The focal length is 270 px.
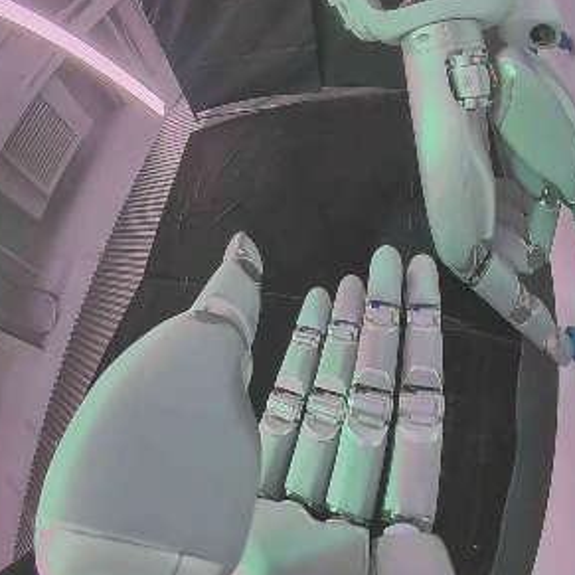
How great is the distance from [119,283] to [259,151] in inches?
34.49

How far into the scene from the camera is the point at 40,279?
1.455m

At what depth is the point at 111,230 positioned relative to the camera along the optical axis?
1.423 m

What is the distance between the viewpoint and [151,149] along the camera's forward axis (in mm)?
1580

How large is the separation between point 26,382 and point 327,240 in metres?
1.997

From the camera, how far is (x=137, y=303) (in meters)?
1.070

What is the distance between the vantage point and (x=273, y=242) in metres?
0.932

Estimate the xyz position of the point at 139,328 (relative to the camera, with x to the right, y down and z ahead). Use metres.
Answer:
(-0.620, 0.127, 0.996)

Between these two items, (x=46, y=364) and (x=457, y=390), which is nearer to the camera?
(x=457, y=390)

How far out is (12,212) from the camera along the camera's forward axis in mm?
1313

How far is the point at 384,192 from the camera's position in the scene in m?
0.873

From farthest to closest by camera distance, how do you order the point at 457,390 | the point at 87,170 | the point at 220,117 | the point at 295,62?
1. the point at 87,170
2. the point at 220,117
3. the point at 295,62
4. the point at 457,390

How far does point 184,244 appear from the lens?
1.090m

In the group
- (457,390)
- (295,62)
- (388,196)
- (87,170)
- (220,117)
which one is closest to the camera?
(457,390)

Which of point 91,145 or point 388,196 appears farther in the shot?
point 91,145

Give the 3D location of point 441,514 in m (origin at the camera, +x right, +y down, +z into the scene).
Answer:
(0.403, 0.411, 0.507)

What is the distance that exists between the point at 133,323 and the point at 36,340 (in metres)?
1.096

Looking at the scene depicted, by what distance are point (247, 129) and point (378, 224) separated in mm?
752

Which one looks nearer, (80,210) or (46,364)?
(46,364)

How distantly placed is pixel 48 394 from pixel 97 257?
30.60 inches

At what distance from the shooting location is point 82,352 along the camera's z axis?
1129 mm

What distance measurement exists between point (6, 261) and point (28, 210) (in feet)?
1.321

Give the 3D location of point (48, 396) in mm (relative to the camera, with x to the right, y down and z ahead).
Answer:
(-1451, 493, 1126)
